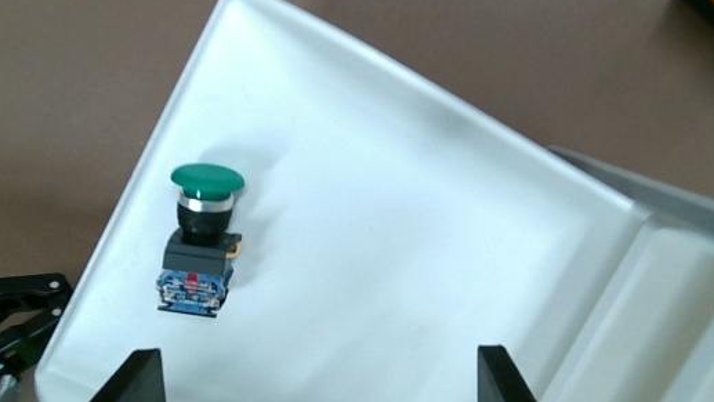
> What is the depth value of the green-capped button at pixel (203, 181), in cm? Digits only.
26.1
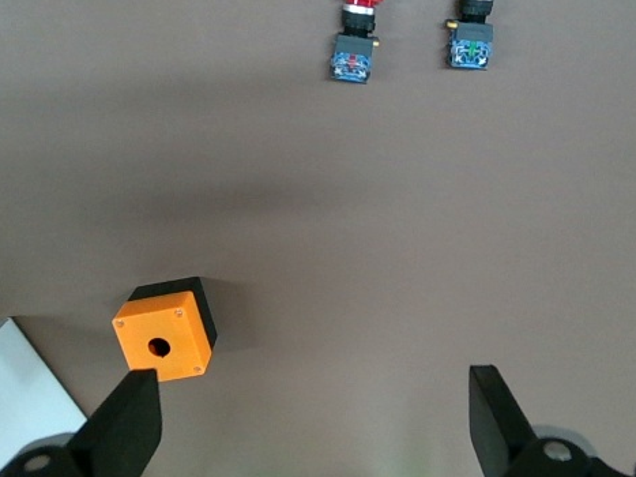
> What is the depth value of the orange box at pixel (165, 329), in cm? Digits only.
50.2
